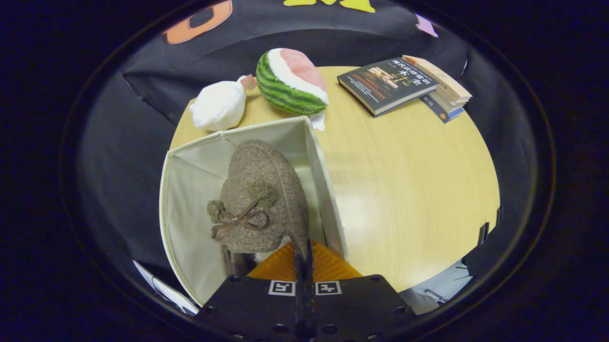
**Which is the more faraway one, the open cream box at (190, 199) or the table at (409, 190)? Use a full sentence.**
Given the open cream box at (190, 199) and the table at (409, 190), the farther one from the lens is the table.

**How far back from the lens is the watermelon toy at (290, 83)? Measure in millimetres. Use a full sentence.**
From where the picture was taken, the watermelon toy at (290, 83) is about 238 millimetres away.

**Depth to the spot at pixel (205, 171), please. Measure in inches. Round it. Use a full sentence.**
From where the picture was taken, the spot at pixel (205, 171) is about 9 inches away.

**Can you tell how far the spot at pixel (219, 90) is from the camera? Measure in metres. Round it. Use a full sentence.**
The range from the camera to the spot at pixel (219, 90) is 0.26 metres.

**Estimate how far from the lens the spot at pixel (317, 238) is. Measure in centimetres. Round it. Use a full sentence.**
The spot at pixel (317, 238) lies at roughly 24 centimetres from the camera.

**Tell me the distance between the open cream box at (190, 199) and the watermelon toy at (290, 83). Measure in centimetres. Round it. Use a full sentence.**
Taking depth into account, the open cream box at (190, 199) and the watermelon toy at (290, 83) are 28 centimetres apart.

